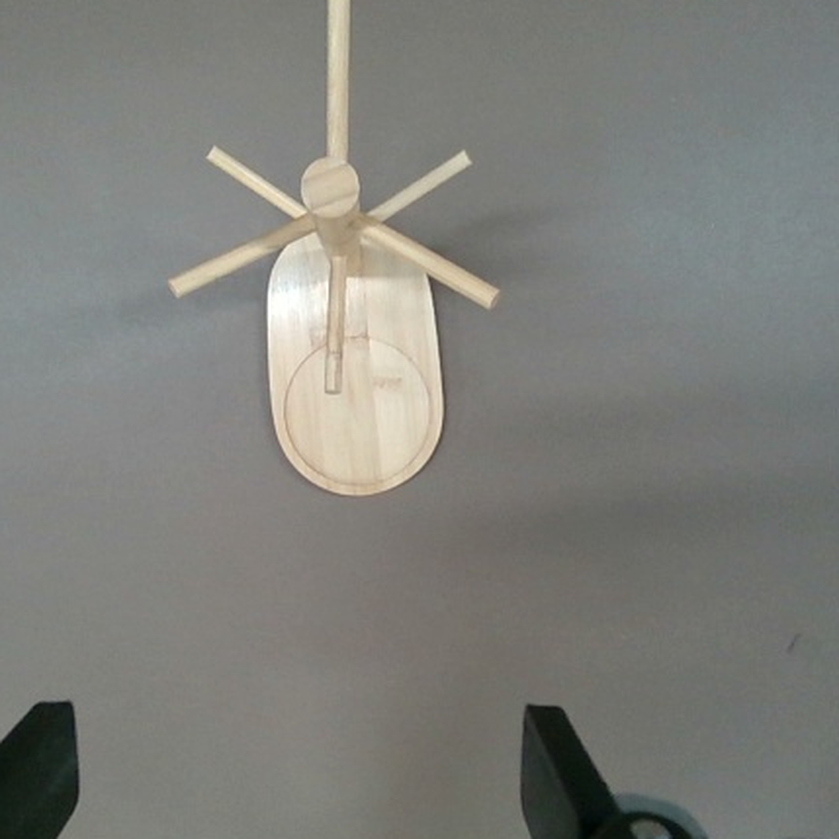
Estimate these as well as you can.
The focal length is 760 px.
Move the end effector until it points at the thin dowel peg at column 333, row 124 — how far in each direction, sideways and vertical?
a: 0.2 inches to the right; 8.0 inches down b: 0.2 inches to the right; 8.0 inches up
b
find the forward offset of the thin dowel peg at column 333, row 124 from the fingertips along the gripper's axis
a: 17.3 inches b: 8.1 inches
b
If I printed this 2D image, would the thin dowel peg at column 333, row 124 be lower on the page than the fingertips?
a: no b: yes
a
